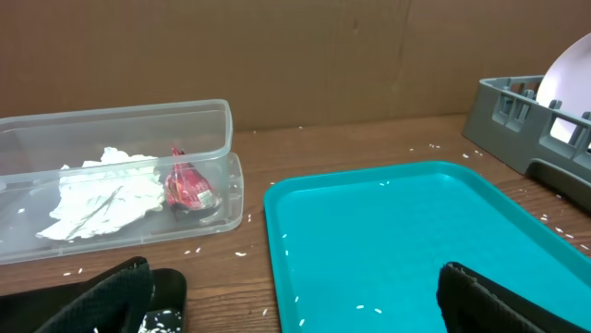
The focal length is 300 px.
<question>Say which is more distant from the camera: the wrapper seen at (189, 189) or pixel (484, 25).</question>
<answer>pixel (484, 25)</answer>
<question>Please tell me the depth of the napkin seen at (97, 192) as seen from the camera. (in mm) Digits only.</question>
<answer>319</answer>
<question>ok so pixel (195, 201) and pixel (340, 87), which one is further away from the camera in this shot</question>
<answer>pixel (340, 87)</answer>
